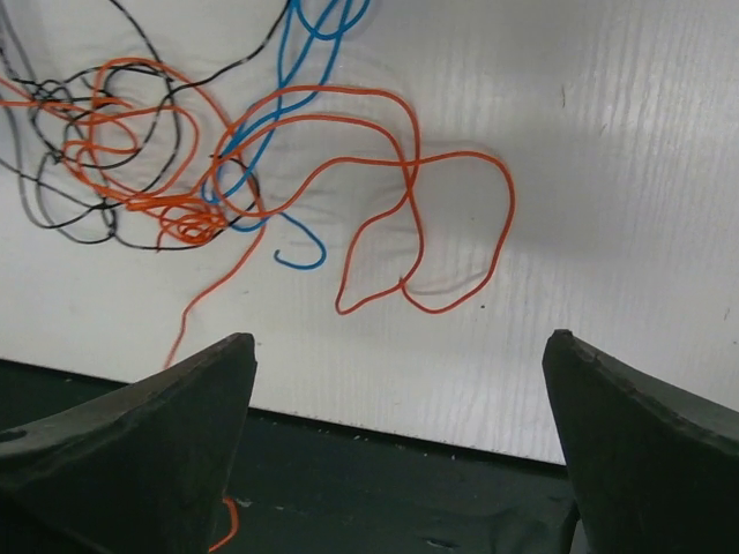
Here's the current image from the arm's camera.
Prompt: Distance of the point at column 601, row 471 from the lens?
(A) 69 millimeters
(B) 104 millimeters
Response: (B)

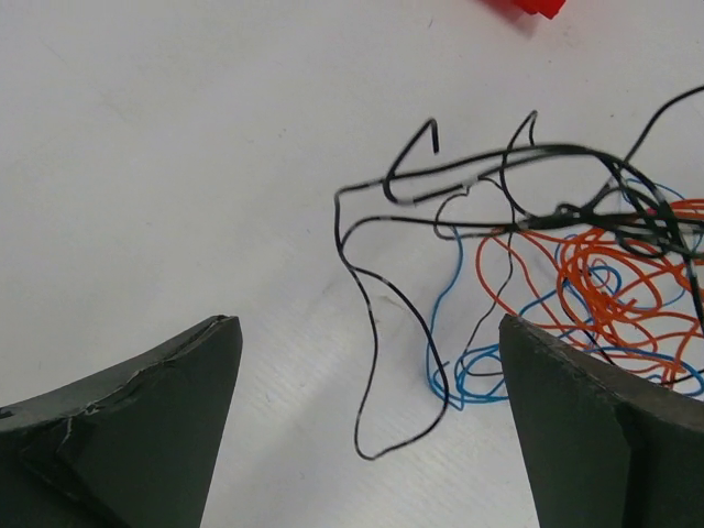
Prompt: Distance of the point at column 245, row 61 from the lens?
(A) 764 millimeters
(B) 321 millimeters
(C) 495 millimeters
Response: (B)

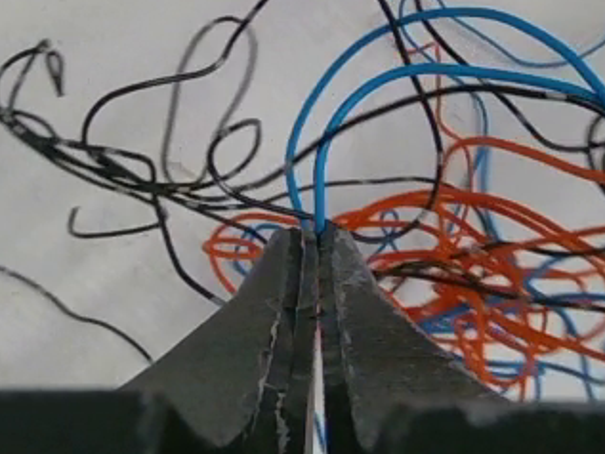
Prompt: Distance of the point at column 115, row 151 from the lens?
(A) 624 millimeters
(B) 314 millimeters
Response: (B)

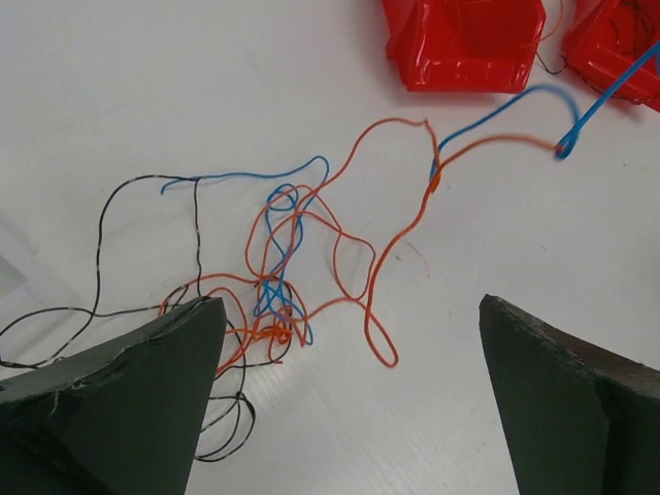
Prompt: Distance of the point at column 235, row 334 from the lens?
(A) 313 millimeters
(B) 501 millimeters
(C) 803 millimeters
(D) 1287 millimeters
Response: (A)

